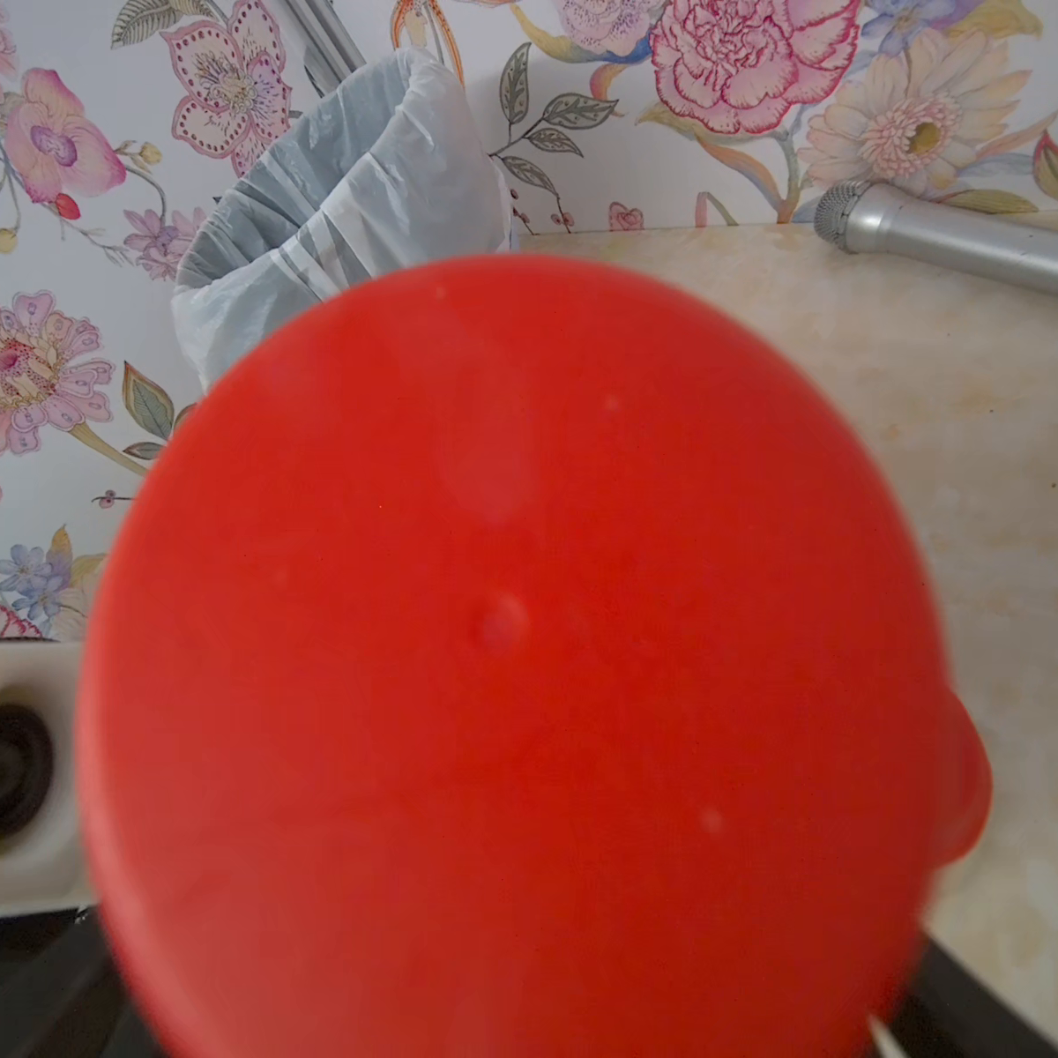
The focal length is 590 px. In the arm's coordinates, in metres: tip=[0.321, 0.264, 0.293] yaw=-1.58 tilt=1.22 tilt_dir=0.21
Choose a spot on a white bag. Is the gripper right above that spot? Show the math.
White bag: pixel (374, 192)
Going straight down, the gripper lands at: (797, 976)
Gap right in the picture ≈ -0.085 m
Gap up in the picture ≈ 0.327 m
Picture right, in the arm's axes = (cos(yaw), sin(yaw)) = (cos(-1.58), sin(-1.58)) = (-0.009, -1.000)
Picture up, in the arm's axes = (-sin(yaw), cos(yaw)) = (1.000, -0.009)
Move = gap right * picture right + gap up * picture up = -0.085 * (-0.009, -1.000) + 0.327 * (1.000, -0.009) = (0.328, 0.082) m
Target = tip + move = (0.321, 0.264) + (0.328, 0.082) = (0.649, 0.346) m
Length of the move = sqrt(0.328^2 + 0.082^2) = 0.338 m
Lined up (within 0.02 m)? 0.338 >= 0.02, so no
